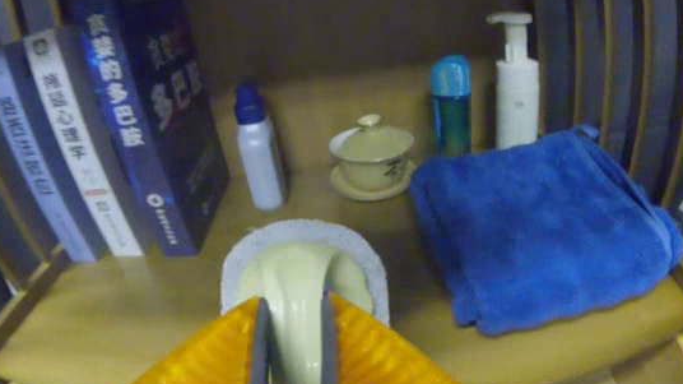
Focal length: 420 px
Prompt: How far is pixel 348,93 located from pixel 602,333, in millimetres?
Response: 360

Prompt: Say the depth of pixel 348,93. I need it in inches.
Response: 17

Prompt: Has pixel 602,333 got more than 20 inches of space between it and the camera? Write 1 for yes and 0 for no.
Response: 0

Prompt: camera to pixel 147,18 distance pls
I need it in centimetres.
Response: 29

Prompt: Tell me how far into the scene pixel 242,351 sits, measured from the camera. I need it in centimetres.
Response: 11

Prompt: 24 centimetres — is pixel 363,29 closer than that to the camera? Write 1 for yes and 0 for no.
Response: 0

